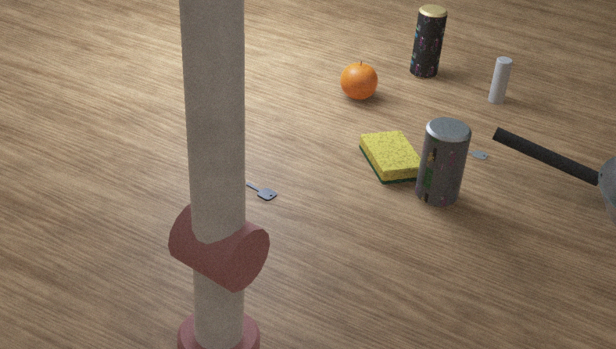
Measured from the camera, the key at (x=263, y=192) is 1.21 m away.
The cylinder at (x=500, y=80) sits 1.46 m from the camera.
In this photo, of the point at (x=476, y=154) and the point at (x=239, y=22), the more distant one is the point at (x=476, y=154).
The estimated depth of the can at (x=442, y=161) from the camera is 1.16 m.
Checking the sponge at (x=390, y=156) against the point at (x=429, y=264), the one with less depth is the point at (x=429, y=264).
In camera coordinates, the point at (x=253, y=214) has a depth of 1.17 m.
The point at (x=98, y=109) is at a depth of 1.38 m.
